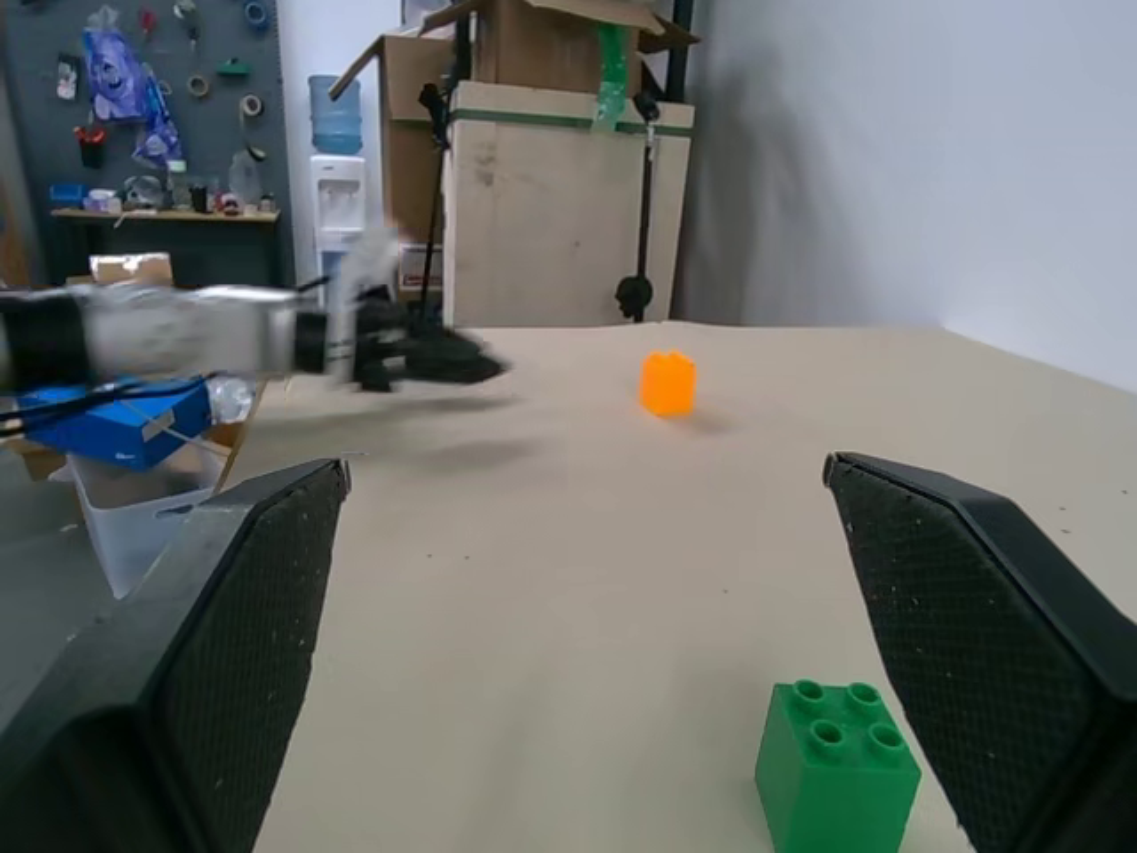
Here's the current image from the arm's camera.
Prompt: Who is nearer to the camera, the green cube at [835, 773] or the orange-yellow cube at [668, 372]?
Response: The green cube

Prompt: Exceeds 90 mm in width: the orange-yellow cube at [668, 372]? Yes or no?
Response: No

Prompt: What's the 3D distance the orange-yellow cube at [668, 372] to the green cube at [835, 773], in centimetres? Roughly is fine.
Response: 36 cm

